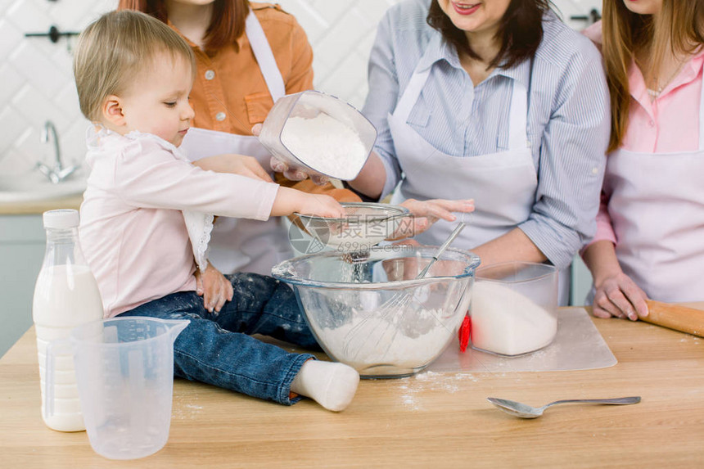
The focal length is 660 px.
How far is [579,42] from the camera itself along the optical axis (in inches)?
54.5

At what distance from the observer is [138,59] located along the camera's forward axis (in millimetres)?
1034

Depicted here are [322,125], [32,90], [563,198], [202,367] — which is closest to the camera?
[202,367]

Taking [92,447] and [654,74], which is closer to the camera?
[92,447]

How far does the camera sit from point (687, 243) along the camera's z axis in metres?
1.42

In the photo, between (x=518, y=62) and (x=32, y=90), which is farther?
(x=32, y=90)

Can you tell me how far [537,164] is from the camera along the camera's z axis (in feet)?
4.70

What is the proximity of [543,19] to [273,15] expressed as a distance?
0.60 m

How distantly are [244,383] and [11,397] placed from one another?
1.09ft

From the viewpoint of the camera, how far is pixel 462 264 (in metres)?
1.07

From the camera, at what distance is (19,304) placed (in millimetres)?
2250

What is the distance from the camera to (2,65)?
2.63 meters

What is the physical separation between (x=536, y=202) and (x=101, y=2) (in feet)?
6.60

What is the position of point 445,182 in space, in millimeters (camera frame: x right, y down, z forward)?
(210, -118, 1488)

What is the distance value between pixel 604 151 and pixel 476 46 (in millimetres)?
364

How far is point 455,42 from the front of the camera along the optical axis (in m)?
1.48

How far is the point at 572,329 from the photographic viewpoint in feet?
3.93

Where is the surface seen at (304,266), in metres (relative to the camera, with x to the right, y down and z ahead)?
(-0.08, 0.05, 1.07)

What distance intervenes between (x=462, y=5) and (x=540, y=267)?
1.78 feet

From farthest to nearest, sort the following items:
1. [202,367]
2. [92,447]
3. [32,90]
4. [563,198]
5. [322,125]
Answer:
[32,90] → [563,198] → [322,125] → [202,367] → [92,447]

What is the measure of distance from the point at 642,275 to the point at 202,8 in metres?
1.11

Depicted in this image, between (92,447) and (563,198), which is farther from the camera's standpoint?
(563,198)

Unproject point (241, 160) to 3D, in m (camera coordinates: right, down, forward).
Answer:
(-0.19, -0.13, 1.17)
